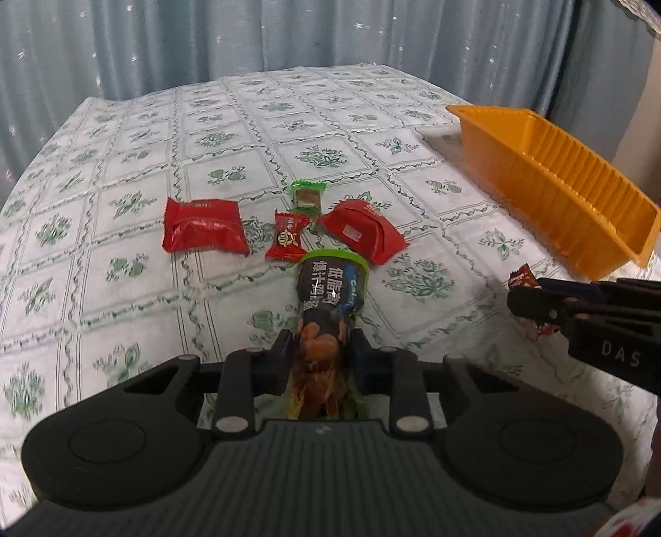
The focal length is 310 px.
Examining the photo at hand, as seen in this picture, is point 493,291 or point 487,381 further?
point 493,291

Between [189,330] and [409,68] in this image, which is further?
[409,68]

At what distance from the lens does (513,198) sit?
11.17 inches

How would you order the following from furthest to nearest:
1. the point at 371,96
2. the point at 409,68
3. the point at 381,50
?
the point at 409,68
the point at 381,50
the point at 371,96

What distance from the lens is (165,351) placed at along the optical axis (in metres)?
0.164

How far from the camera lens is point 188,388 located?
78 millimetres

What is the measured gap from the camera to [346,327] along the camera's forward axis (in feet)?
0.502

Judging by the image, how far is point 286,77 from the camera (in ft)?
1.823

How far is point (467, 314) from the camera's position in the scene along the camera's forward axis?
192mm

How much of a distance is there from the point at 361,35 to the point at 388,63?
6.66 inches

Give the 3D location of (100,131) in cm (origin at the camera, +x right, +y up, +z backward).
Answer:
(-37.3, 21.9, -38.4)

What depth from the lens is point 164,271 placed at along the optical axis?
206 millimetres

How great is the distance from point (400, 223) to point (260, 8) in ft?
2.056

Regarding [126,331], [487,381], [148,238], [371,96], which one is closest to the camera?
[487,381]

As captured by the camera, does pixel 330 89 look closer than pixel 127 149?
No

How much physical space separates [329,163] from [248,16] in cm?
50.6

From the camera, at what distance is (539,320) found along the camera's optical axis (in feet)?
0.450

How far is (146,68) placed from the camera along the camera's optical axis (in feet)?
1.716

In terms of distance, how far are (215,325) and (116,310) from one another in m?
0.077

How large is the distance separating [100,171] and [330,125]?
0.988 feet

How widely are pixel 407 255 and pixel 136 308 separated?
0.199m

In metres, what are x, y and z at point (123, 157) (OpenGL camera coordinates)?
(-0.250, 0.131, -0.314)

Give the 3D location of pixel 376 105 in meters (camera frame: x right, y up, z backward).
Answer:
(0.085, 0.246, -0.438)
